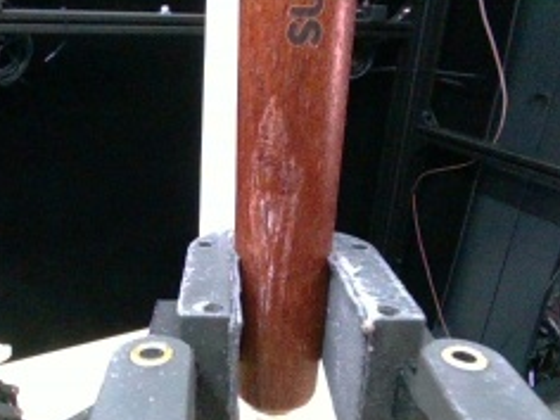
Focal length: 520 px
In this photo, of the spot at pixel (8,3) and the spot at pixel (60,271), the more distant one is the spot at pixel (60,271).
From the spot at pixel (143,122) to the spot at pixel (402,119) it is 72.9 cm.
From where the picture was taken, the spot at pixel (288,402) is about 10.5 cm away.
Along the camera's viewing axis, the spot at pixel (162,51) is 107.0 cm out.
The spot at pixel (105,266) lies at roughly 114.5 cm from the camera.
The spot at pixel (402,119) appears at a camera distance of 146.6 cm.
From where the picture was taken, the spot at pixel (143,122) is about 109.1 cm away.
